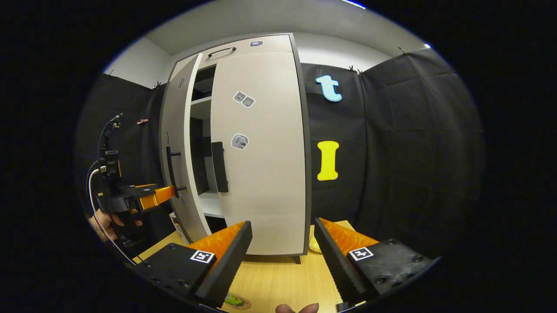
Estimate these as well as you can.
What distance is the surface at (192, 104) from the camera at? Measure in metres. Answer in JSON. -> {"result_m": 0.390}
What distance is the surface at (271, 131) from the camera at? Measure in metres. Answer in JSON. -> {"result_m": 0.348}
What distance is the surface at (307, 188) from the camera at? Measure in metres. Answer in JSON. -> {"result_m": 0.375}
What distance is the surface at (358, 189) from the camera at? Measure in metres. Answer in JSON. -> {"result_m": 1.021}
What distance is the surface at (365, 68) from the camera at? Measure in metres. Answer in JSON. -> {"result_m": 0.923}
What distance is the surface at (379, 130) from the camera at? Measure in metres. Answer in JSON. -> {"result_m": 0.818}
